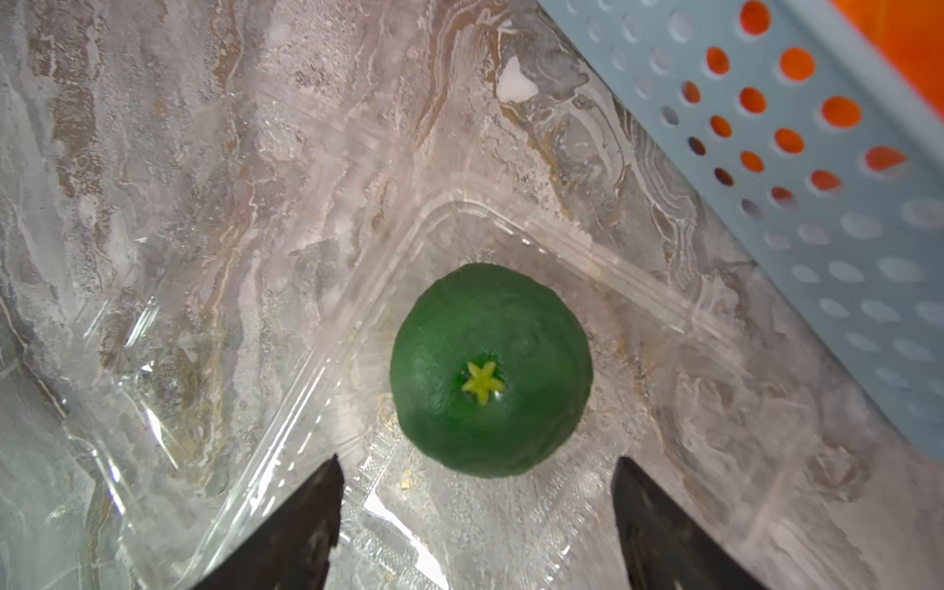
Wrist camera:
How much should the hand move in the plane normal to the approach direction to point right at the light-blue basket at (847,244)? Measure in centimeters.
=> right 11.2 cm and up 5.5 cm
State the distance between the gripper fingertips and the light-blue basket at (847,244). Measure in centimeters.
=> 12.9 cm
